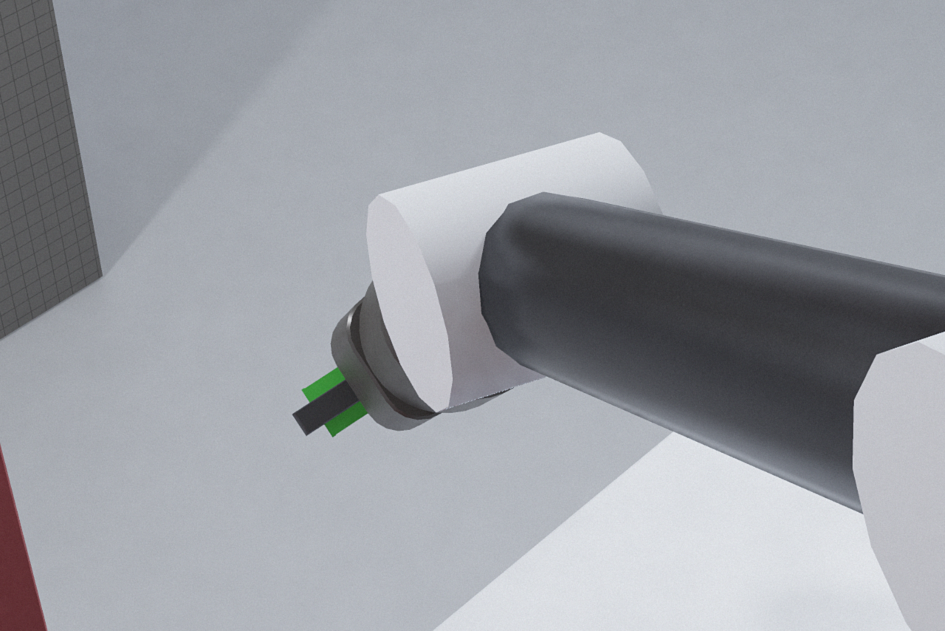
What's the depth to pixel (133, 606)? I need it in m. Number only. 1.88
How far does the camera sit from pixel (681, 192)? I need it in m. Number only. 2.33
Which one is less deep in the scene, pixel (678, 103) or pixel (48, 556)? pixel (48, 556)
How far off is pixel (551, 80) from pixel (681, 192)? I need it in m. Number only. 0.27
